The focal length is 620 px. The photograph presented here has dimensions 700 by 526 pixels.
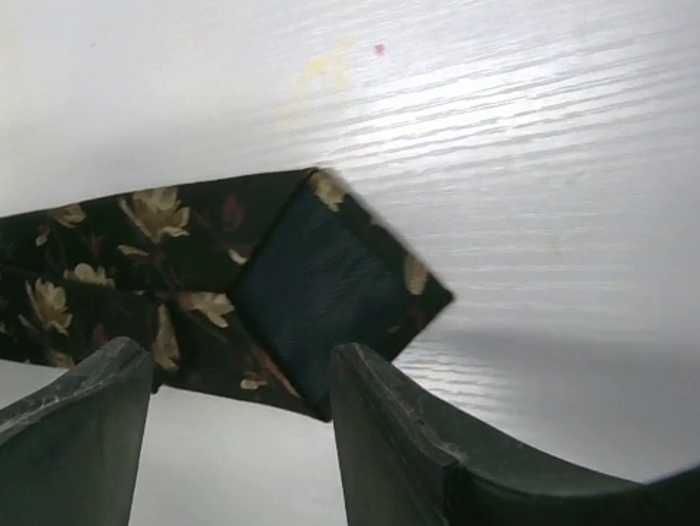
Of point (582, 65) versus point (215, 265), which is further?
point (215, 265)

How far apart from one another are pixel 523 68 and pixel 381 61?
0.040 meters

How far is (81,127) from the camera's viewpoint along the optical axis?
0.796 feet

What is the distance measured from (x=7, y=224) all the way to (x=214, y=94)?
0.124 meters

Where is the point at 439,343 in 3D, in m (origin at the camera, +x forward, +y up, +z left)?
(0.191, -0.024, -0.026)

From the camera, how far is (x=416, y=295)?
192 mm

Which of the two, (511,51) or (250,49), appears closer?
(511,51)

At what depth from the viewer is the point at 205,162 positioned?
0.219 meters

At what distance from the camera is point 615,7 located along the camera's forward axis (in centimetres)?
16.4

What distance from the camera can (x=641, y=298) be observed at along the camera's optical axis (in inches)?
6.66

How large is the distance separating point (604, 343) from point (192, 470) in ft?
0.509

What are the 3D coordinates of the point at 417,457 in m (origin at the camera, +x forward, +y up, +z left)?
(0.082, -0.025, -0.008)

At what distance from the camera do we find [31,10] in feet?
0.814

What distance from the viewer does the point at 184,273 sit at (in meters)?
0.223

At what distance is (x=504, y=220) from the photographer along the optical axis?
180 mm

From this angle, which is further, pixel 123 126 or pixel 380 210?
pixel 123 126

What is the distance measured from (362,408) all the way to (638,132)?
10.2 centimetres

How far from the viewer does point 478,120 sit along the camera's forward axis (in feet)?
0.591

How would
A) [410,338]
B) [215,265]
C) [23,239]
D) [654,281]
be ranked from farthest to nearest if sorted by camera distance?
[23,239] → [215,265] → [410,338] → [654,281]

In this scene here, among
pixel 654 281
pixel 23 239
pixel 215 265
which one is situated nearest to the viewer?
pixel 654 281

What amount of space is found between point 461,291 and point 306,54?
0.088m

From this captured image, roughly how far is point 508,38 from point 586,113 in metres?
0.028

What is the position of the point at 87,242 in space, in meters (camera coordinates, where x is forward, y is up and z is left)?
(0.242, 0.009, 0.108)
